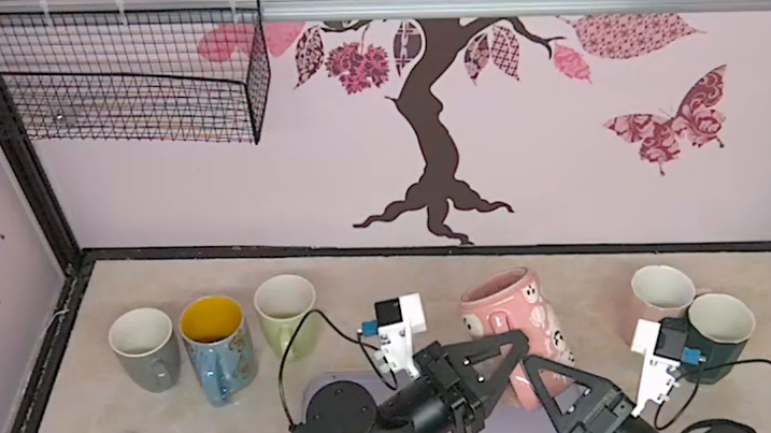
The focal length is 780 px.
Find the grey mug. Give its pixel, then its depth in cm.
(143, 337), 102.8 cm
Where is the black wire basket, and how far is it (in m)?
(116, 58), 0.969 m
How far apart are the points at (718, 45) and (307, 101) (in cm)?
55.5
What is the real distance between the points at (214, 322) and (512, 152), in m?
0.502
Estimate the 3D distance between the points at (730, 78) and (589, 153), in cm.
21.2
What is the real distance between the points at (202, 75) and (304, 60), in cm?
25.2
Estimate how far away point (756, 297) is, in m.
1.179
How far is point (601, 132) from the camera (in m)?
1.134
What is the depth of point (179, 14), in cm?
92.7
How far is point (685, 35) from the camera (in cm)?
101.0
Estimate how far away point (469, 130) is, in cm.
113.2
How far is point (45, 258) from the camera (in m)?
1.225
